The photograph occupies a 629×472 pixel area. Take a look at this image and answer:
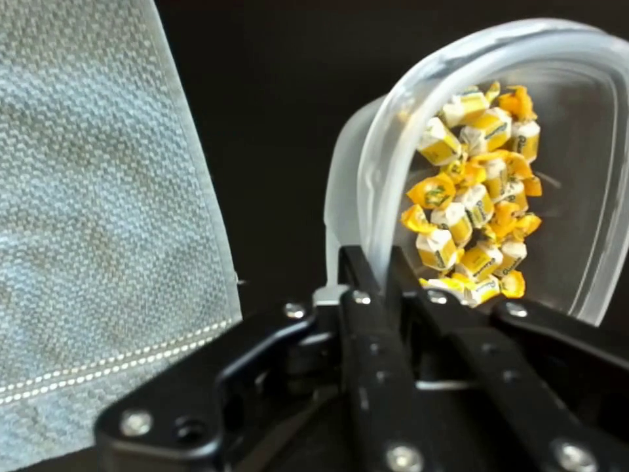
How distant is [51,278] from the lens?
263 millimetres

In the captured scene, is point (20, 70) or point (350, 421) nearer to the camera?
point (350, 421)

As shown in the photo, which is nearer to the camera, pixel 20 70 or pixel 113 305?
pixel 20 70

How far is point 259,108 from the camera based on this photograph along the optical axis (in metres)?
0.251

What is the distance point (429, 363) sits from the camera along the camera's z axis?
127mm

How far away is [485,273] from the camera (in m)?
0.215

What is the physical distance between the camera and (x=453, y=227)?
0.202 metres

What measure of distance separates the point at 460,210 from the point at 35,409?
286 mm

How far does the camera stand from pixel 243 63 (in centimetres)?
24.0

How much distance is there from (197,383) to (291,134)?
0.618ft

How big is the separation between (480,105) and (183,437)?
0.524ft

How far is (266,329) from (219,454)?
3.1 cm

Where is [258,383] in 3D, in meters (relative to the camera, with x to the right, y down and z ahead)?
(-0.013, 0.033, 0.109)

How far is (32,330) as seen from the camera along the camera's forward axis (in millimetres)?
274

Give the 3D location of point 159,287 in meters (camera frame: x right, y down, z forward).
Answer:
(-0.093, 0.031, 0.282)

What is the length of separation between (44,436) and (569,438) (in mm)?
337

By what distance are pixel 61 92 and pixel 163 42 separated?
5.4 cm

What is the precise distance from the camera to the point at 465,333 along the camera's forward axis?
0.107 m

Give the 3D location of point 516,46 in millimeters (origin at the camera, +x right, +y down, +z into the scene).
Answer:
(66, -63, 163)

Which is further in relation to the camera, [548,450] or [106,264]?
[106,264]

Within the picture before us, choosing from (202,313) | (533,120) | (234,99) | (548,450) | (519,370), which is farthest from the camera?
(202,313)

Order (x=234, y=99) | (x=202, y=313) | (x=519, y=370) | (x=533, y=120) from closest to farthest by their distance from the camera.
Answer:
1. (x=519, y=370)
2. (x=533, y=120)
3. (x=234, y=99)
4. (x=202, y=313)

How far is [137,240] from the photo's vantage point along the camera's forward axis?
0.867 feet
